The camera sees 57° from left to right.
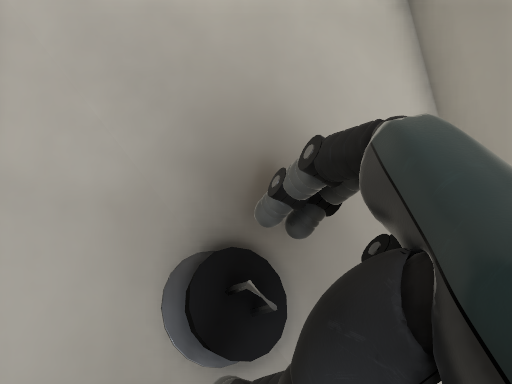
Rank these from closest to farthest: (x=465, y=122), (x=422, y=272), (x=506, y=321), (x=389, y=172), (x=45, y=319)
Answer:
(x=506, y=321) < (x=422, y=272) < (x=389, y=172) < (x=45, y=319) < (x=465, y=122)

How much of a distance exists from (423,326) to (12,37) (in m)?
0.220

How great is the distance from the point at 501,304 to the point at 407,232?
0.032 m

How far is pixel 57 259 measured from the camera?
19.8cm

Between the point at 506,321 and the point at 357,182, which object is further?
the point at 357,182

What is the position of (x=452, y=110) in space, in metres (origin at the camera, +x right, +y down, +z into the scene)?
(0.161, -0.067, 0.385)

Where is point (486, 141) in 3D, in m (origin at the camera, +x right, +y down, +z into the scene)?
(0.175, -0.038, 0.356)

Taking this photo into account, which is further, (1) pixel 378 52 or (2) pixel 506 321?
(1) pixel 378 52

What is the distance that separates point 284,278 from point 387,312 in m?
0.164

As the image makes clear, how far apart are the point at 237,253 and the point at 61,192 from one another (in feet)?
0.282

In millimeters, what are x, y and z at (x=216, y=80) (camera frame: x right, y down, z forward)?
(-24, -66, 280)

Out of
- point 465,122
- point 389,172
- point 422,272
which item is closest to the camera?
point 422,272

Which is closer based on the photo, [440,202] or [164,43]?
[440,202]

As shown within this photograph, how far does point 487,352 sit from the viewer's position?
0.239 ft

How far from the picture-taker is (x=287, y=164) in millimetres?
287

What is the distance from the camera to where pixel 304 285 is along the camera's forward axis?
0.262 meters

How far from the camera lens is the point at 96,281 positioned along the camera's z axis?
203 mm

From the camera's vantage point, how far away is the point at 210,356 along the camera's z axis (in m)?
0.217

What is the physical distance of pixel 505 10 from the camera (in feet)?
1.162

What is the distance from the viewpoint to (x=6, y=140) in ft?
0.668

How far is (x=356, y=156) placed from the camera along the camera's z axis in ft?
0.494

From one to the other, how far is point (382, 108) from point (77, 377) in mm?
277

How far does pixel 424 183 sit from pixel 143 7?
0.220m
